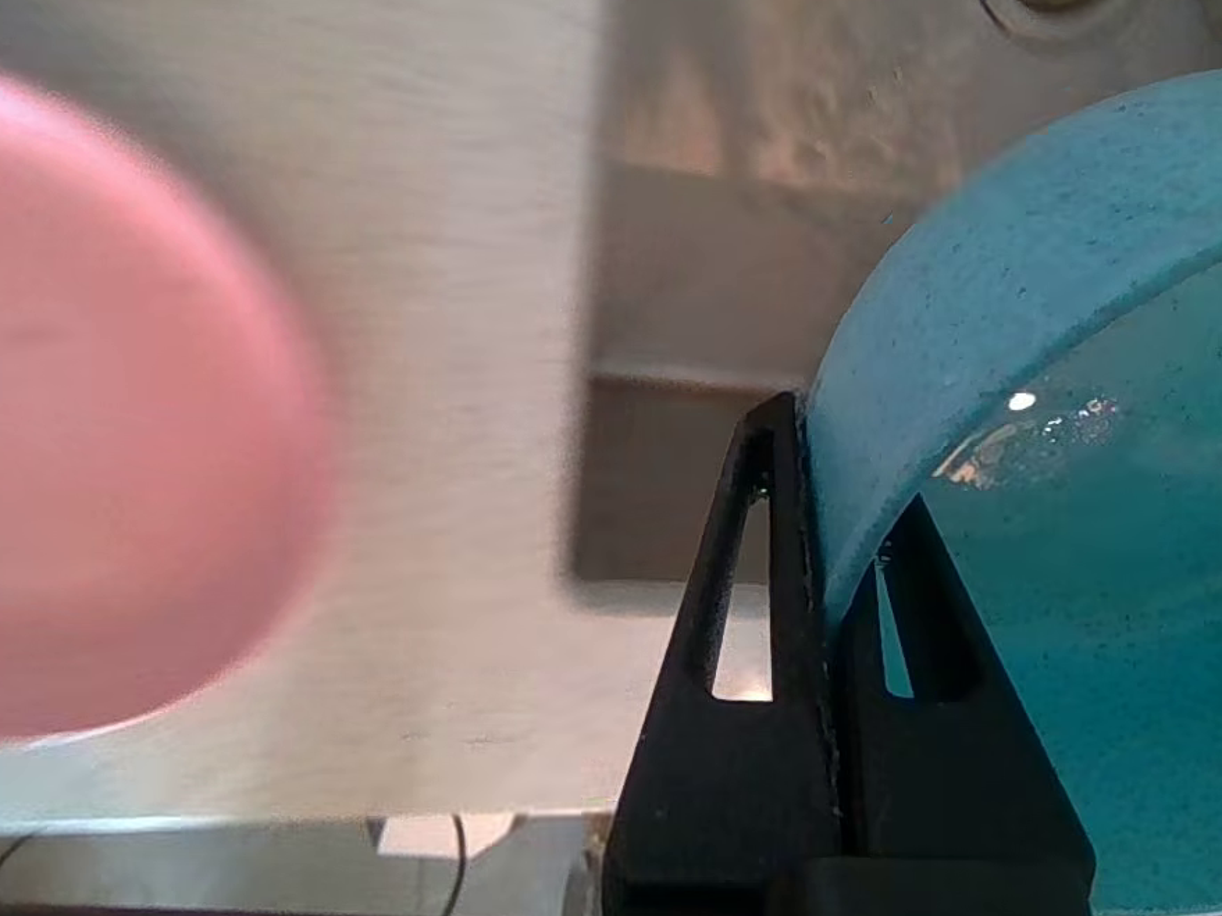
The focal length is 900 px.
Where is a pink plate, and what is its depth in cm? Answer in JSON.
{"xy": [81, 441], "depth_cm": 26.2}
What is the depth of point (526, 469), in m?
0.31
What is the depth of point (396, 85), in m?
0.25
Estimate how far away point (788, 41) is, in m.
0.47
